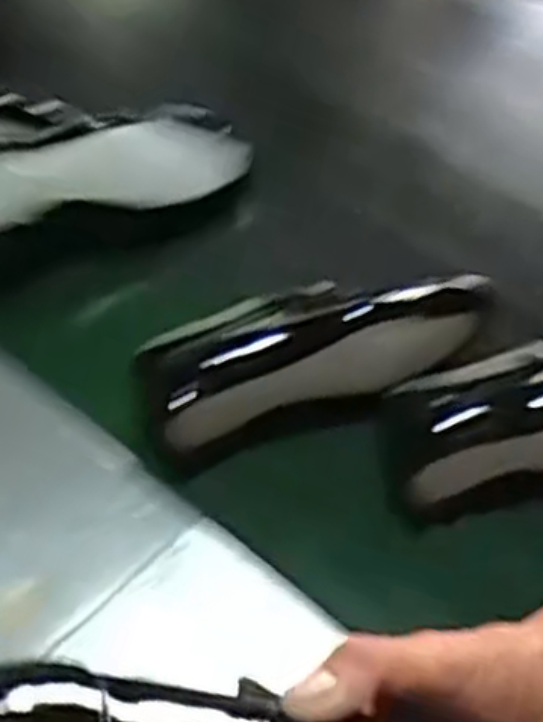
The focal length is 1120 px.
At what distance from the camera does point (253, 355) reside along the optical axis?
2.592 feet

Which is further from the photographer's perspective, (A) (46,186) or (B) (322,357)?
(A) (46,186)

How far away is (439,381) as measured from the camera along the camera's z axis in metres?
0.812

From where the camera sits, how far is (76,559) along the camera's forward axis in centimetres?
73.8

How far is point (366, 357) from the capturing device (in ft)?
2.622

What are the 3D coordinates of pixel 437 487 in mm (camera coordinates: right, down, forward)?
(114, 86, 760)

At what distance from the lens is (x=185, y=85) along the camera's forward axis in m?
1.108

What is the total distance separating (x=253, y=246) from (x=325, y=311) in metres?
0.150

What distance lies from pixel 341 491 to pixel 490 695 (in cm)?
42.3

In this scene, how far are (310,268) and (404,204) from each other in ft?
0.340

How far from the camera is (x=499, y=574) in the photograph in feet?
2.665

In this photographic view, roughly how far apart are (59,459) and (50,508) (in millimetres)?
40

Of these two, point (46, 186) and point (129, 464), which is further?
point (46, 186)

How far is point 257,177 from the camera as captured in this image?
0.951m

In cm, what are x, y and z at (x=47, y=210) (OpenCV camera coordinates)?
(-17.8, -12.1, 90.8)

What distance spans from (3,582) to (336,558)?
9.35 inches

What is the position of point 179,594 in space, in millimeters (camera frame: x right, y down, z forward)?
(-58, 150, 725)

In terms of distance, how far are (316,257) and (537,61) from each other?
14.70 inches

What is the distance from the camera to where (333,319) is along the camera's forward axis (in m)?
0.805

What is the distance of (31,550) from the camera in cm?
74.5
